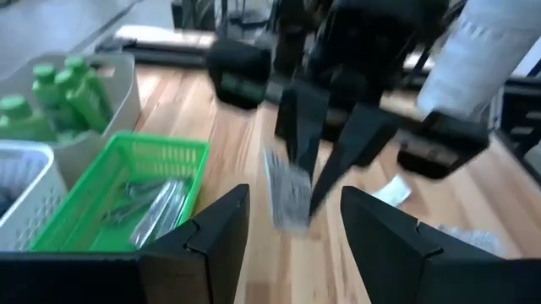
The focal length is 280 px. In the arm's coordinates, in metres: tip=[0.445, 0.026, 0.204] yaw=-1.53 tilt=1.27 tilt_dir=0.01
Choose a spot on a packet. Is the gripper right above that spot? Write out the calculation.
Packet: pixel (286, 192)
Spot straight below the gripper: (294, 221)
Error right in the image ≈ -0.005 m
Error up in the image ≈ 0.008 m
Image right, in the arm's axes = (cos(yaw), sin(yaw)) = (cos(-1.53), sin(-1.53)) = (0.041, -0.999)
Image up, in the arm's axes = (-sin(yaw), cos(yaw)) = (0.999, 0.041)
Move = error right × image right + error up × image up = -0.005 × (0.041, -0.999) + 0.008 × (0.999, 0.041) = (0.008, 0.005) m
Target = tip + move = (0.445, 0.026) + (0.008, 0.005) = (0.453, 0.031) m
Distance to move = √(0.008² + 0.005²) = 0.009 m
Lined up (within 0.02 m)? 0.009 < 0.02, so yes
